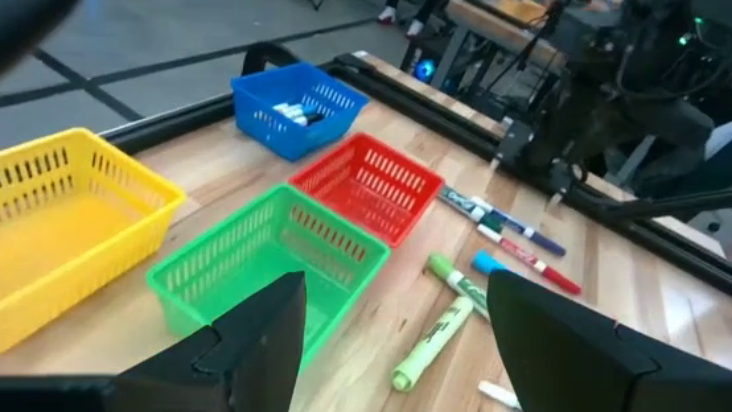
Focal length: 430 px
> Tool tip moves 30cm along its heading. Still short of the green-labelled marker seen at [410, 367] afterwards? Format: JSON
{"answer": false}
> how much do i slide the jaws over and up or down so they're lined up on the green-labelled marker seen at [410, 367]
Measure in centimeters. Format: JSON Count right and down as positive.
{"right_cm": 2.6, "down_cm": 16.1}
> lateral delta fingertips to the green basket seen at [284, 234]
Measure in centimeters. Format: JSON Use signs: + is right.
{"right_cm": -8.1}
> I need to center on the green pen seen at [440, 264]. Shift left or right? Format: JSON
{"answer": "right"}
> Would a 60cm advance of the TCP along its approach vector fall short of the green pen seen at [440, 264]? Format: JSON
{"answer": false}
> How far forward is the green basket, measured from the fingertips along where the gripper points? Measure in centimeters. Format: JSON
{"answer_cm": 26.3}
